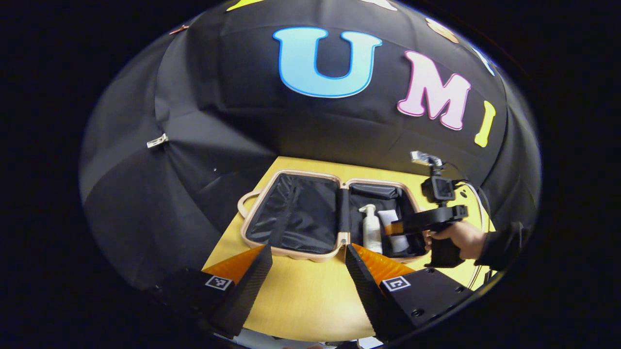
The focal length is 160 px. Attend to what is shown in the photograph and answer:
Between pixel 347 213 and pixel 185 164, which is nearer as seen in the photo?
pixel 347 213

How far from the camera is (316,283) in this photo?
0.971 feet

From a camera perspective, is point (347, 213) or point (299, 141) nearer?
point (347, 213)

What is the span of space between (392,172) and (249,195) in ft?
2.023

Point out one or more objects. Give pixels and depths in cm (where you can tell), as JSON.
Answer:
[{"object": "white pump bottle", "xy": [371, 230], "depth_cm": 37.1}, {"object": "yellow table", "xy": [301, 300]}, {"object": "white tube", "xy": [388, 216], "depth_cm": 41.2}, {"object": "suitcase", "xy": [291, 218], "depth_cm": 41.1}]

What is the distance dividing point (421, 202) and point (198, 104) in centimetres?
102.6

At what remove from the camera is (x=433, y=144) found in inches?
18.89

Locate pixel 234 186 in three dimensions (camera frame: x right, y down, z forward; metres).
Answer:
(-0.376, 0.051, 0.708)

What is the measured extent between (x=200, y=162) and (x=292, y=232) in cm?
53.5

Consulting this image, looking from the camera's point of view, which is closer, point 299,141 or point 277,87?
point 277,87

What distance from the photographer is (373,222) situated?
1.289 ft

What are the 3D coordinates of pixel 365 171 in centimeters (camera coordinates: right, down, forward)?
(24.5, -3.3, 65.2)

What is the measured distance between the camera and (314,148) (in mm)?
583

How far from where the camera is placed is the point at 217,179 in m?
0.672

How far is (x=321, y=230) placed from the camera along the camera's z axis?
383 mm

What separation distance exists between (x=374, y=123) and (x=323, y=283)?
565 mm

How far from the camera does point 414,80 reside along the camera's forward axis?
0.322m

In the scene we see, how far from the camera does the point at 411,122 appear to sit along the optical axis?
0.437m
